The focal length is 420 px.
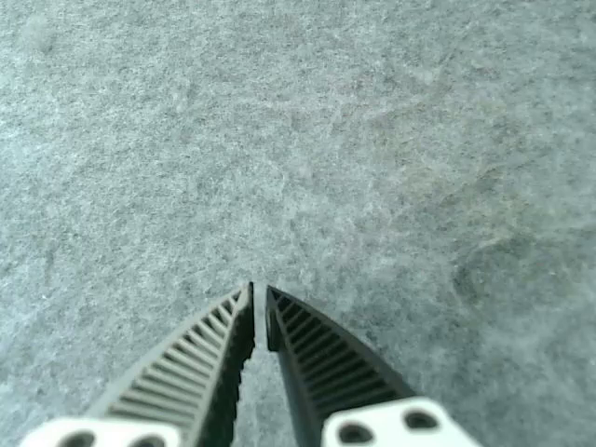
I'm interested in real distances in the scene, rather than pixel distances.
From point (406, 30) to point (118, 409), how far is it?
0.221 m

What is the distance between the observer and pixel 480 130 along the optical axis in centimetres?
19.3

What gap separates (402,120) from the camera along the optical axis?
201mm

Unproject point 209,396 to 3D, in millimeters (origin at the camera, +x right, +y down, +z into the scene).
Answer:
(-17, 34, 83)

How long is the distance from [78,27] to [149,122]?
99 millimetres

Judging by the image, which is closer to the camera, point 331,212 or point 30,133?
point 331,212

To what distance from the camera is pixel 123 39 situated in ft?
0.822

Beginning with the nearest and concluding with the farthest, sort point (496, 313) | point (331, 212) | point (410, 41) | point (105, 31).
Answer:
1. point (496, 313)
2. point (331, 212)
3. point (410, 41)
4. point (105, 31)

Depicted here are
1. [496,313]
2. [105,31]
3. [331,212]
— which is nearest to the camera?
[496,313]

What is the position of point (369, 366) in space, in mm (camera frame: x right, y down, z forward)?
(16, 30, 90)

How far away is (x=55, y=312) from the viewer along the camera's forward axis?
0.595 feet

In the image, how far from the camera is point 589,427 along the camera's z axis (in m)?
0.139

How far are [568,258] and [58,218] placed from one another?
22.3cm

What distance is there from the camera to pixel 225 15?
24.8 centimetres

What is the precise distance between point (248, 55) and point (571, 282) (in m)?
0.189

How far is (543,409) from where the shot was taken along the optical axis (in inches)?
5.66

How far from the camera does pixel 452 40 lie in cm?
21.9

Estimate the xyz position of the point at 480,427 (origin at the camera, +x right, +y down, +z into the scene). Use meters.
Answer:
(0.063, 0.069, 0.144)

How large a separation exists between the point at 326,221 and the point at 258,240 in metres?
0.031

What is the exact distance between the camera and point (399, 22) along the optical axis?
228 millimetres

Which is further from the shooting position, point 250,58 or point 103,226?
point 250,58

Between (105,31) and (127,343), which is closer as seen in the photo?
(127,343)
